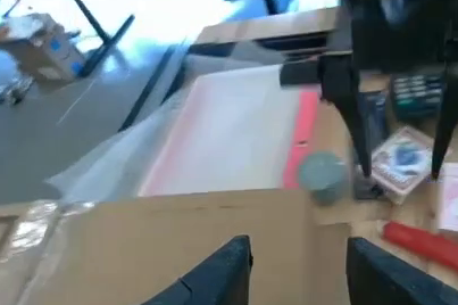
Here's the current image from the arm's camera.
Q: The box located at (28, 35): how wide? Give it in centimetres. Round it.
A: 62 centimetres
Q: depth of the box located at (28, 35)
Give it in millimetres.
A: 2337 millimetres
